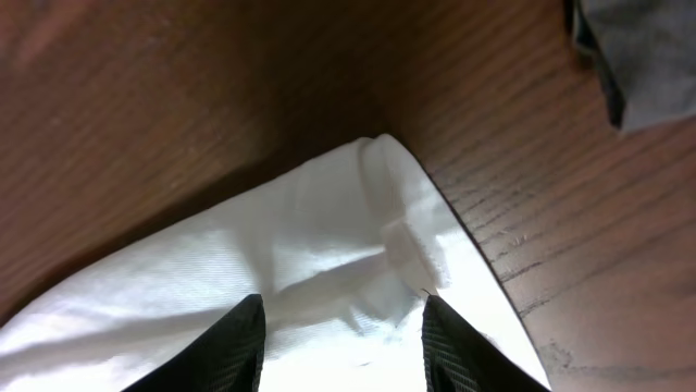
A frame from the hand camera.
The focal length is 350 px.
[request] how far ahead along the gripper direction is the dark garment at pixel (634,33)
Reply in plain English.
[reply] Roughly 15 millimetres.
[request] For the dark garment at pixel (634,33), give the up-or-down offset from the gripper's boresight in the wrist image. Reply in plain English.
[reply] Target offset 71 millimetres up.
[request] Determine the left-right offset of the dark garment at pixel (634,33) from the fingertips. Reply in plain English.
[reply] Roughly 65 millimetres to the right for the dark garment at pixel (634,33).
